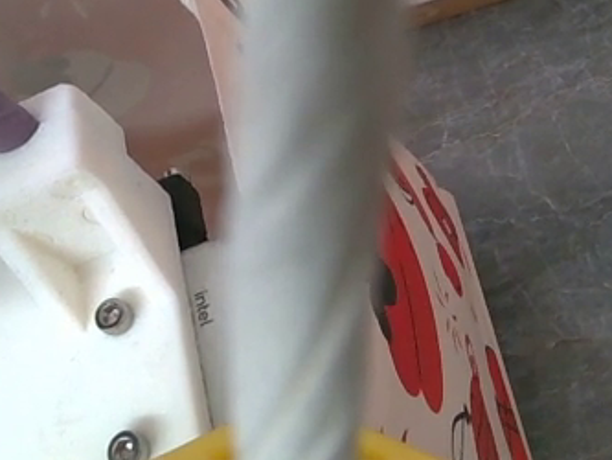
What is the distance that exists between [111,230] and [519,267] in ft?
0.95

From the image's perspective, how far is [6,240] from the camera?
107mm

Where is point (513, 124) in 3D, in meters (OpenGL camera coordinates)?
(0.113, 0.058, -0.388)

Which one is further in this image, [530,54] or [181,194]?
[530,54]

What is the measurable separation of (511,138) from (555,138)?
0.076 ft

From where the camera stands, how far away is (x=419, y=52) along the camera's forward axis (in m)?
0.43

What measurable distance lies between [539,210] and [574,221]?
0.060 ft

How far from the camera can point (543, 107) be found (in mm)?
383

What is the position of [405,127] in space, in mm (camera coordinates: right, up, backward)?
(59, 61, -423)

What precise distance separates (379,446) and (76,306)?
5.2 cm

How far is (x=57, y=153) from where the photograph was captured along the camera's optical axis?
0.341 ft

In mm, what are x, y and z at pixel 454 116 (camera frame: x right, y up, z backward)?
(85, 65, -409)

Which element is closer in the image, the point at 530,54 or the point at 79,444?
the point at 79,444

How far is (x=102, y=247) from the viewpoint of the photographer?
0.11 m

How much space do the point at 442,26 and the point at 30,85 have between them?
0.30 m

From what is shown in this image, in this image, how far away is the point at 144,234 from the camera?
108 millimetres

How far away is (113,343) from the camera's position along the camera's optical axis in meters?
0.11

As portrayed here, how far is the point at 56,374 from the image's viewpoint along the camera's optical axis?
11.0cm

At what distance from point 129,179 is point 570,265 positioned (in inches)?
11.24

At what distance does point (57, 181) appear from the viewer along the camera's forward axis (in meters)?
0.10
